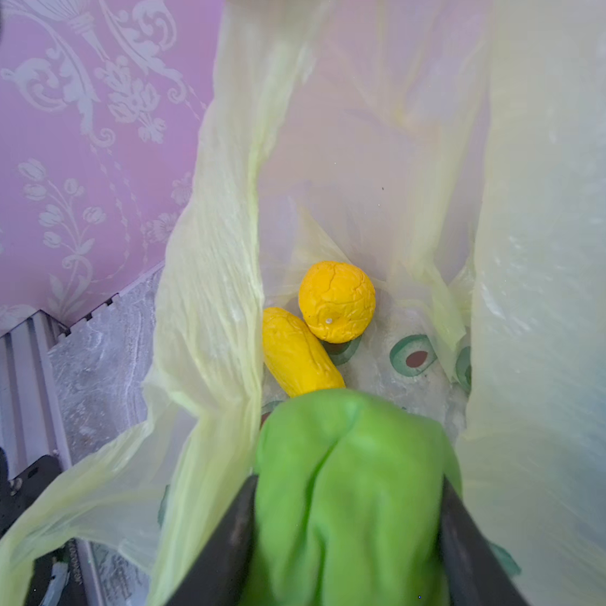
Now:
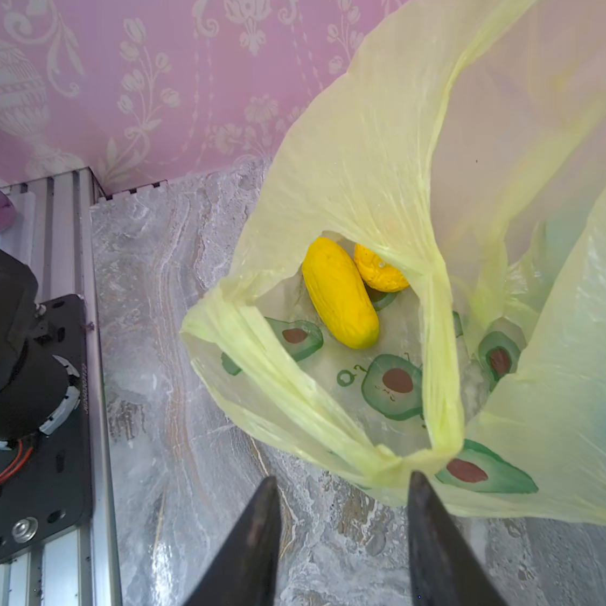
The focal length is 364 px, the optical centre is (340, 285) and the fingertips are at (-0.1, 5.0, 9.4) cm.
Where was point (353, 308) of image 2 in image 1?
[310, 380]
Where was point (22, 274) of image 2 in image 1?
out of view
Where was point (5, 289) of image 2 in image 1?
out of view
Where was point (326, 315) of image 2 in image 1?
[289, 392]
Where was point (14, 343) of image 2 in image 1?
out of view
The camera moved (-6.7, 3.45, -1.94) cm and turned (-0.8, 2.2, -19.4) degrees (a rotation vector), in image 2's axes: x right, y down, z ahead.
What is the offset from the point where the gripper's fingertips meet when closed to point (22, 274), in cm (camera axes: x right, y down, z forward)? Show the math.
Match in image 1: out of view, so can't triangulate
Depth ≈ 23.0 cm
Right of the camera = (x - centre x) · depth / focal length = (22 - 340) · 23.0 / 364 = -20.1 cm
Down from the camera = (y - centre y) · depth / focal length = (274 - 285) · 23.0 / 364 = -0.7 cm
Offset = (right, down, depth) - fingertips = (-20.1, -0.7, 23.0) - (-0.1, 5.0, 9.4) = (-20.0, -5.7, 13.6) cm
Is that point where the fingertips would close? no
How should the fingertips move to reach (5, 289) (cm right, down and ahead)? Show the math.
Match in image 1: out of view, so can't triangulate
Depth ≈ 21.6 cm
Right of the camera = (x - centre x) · depth / focal length = (5 - 340) · 21.6 / 364 = -19.9 cm
Down from the camera = (y - centre y) · depth / focal length = (289 - 285) · 21.6 / 364 = 0.2 cm
Offset = (right, down, depth) - fingertips = (-19.9, 0.2, 21.6) - (-0.1, 5.0, 9.4) = (-19.8, -4.8, 12.2) cm
Is that point where the fingertips would close? no
